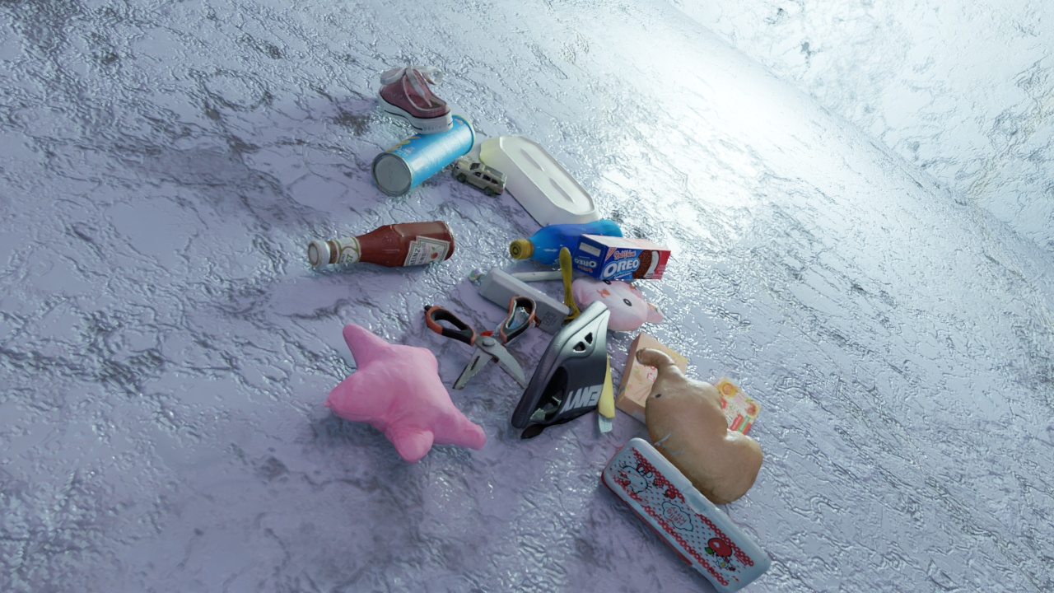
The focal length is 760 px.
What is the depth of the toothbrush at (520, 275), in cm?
112.5
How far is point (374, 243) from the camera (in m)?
0.967
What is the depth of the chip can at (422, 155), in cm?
119.1
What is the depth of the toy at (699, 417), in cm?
97.5
